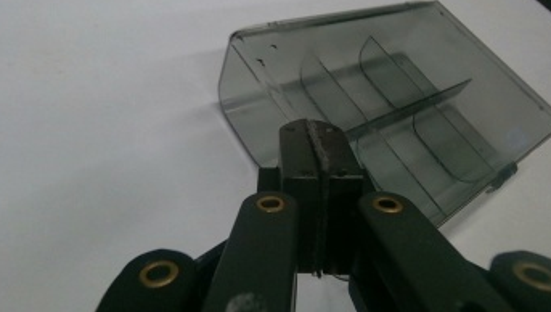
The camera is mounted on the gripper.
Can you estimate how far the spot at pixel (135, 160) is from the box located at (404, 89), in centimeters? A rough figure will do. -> It comes to 20 cm.
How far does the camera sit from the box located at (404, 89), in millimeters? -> About 265 mm.
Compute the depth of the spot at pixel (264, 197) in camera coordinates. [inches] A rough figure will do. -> It's roughly 3 in from the lens.
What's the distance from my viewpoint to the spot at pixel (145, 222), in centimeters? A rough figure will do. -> Depth: 15 cm.
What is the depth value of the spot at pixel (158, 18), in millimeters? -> That's 223 mm.
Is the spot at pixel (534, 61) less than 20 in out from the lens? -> Yes.
